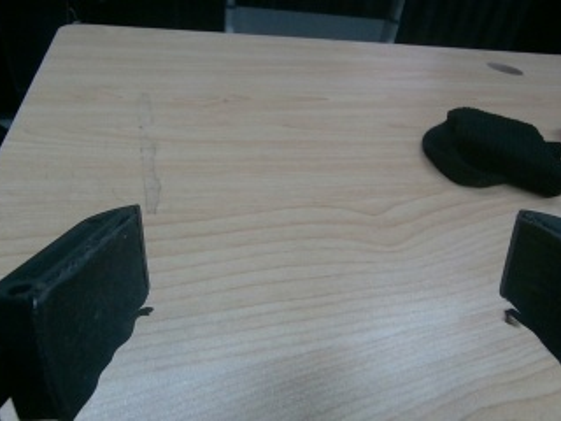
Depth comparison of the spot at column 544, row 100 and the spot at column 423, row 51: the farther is the spot at column 423, row 51.
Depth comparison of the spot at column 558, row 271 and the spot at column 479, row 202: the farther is the spot at column 479, row 202.
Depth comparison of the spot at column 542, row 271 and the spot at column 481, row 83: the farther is the spot at column 481, row 83.
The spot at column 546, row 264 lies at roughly 0.08 meters from the camera.
